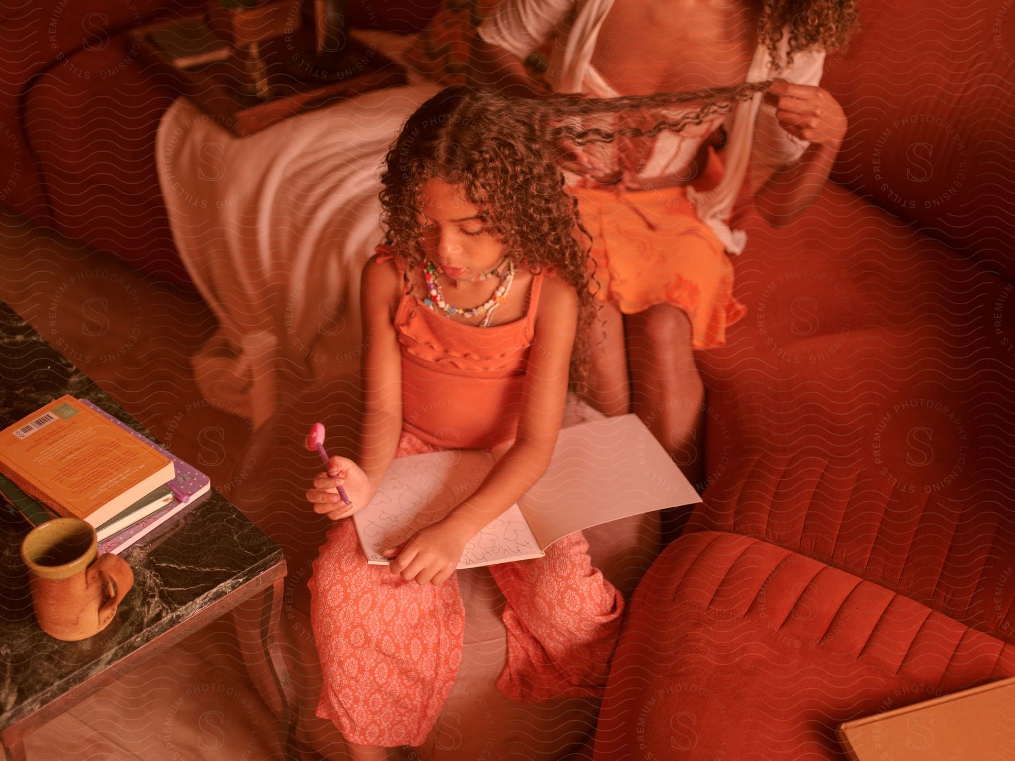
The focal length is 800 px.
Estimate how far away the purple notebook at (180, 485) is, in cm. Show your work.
Endpoints: (101, 408), (101, 552)
Physical span ≈ 17.5 cm
Span in pixels = 552 - 408 = 144 px
Distance = focal length * physical span / span in pixels = 800 * 17.5 / 144 = 97.2 cm
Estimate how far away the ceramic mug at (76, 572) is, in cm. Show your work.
Endpoints: (76, 518), (76, 641)
Physical span ≈ 12.3 cm
Span in pixels = 641 - 518 = 123 px
Distance = focal length * physical span / span in pixels = 800 * 12.3 / 123 = 80.0 cm
